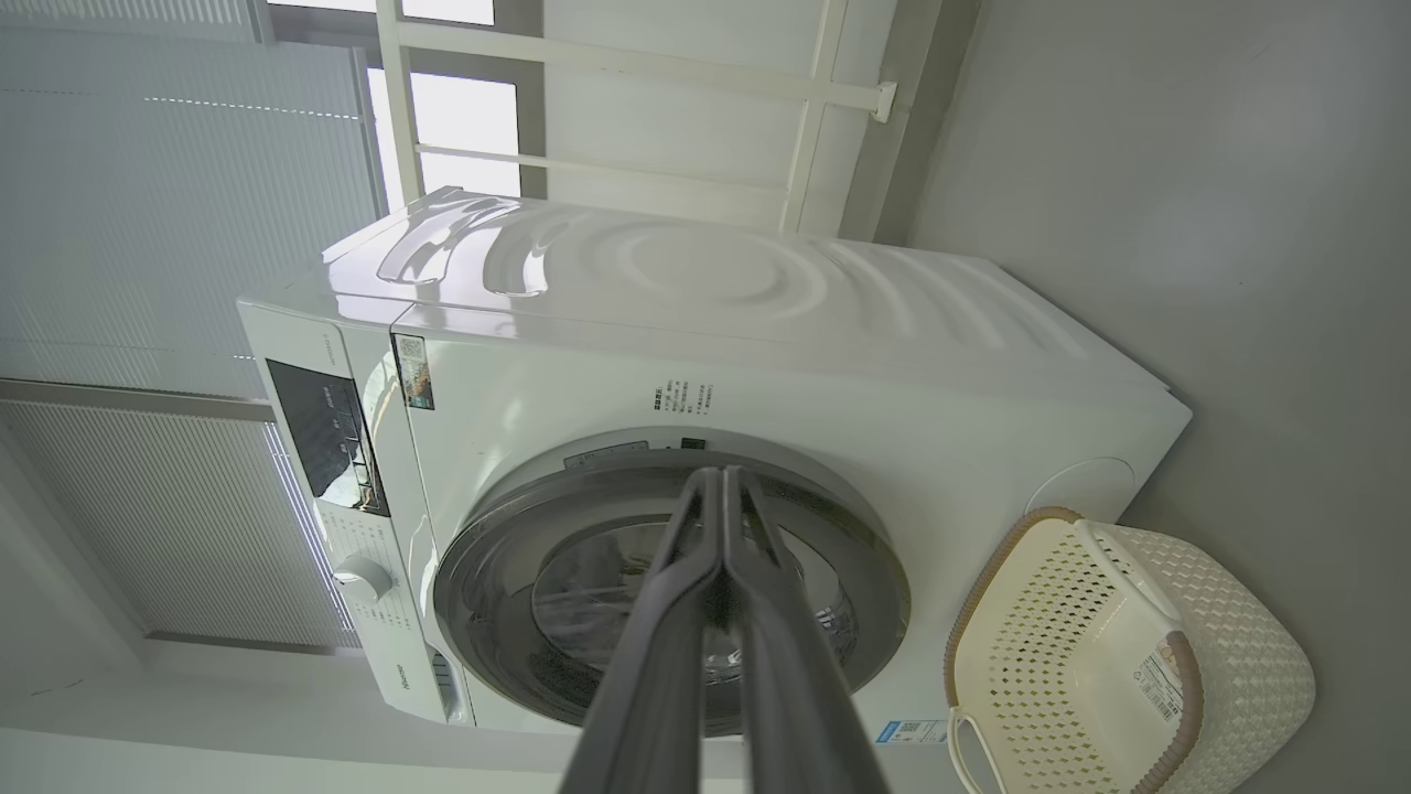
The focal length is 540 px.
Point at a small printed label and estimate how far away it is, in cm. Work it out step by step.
Pixel: (413, 373)
Opposite edges: (407, 335), (420, 408)
Span in the image = sqrt((420 - 407)^2 + (408 - 335)^2) = 74 px
True span ≈ 6.1 cm
Distance = focal length * true span / span in the image = 540 * 6.1 / 74 = 44.5 cm
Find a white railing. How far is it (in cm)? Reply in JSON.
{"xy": [766, 81], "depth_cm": 112.3}
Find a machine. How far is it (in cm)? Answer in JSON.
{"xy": [531, 354], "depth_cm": 42.0}
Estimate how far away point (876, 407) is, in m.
0.457
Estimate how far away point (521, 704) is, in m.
0.618
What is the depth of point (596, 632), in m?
0.656
